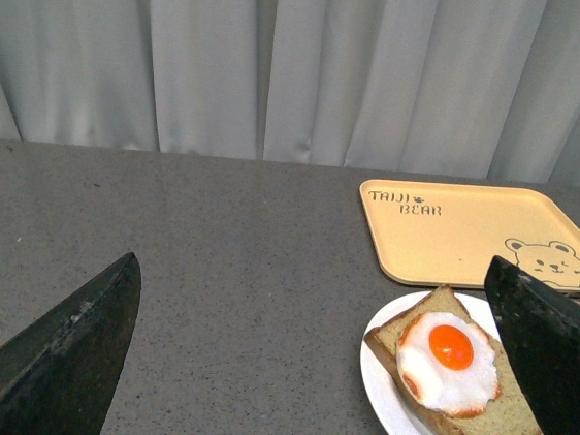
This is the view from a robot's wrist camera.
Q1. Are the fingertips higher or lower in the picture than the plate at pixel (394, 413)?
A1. higher

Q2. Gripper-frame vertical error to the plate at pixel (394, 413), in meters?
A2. 0.263 down

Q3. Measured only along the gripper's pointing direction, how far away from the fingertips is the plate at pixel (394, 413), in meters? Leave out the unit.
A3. 0.125

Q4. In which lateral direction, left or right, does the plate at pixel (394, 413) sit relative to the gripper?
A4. right

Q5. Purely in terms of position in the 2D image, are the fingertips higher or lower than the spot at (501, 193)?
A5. lower

